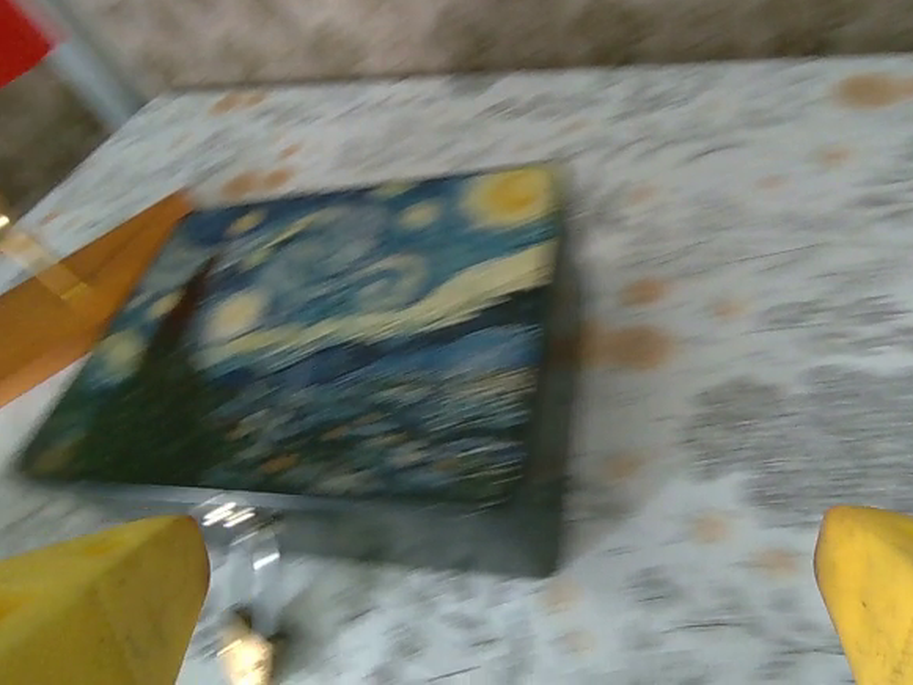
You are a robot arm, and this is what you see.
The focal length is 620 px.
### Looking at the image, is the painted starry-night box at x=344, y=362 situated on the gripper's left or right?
Hmm, left.

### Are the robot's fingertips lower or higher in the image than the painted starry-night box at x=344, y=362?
In the image, the robot's fingertips appear lower than the painted starry-night box at x=344, y=362.

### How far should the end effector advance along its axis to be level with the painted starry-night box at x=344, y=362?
Something like 15.6 cm.

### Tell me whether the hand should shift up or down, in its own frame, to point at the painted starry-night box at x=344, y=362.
It's down.

